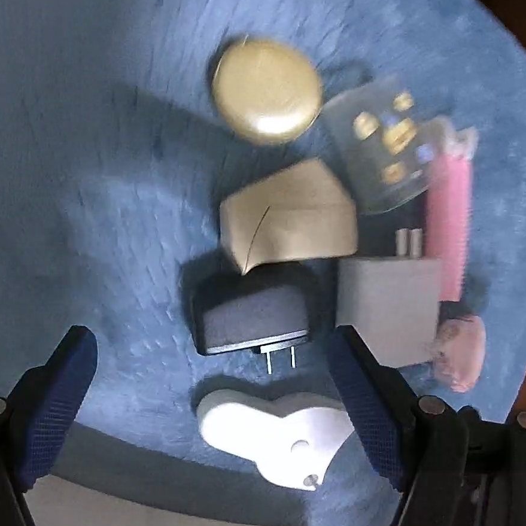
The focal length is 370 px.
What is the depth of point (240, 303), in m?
0.155
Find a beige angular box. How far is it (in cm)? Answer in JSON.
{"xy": [298, 214], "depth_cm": 15.7}
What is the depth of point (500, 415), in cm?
21.1
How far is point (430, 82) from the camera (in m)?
0.192
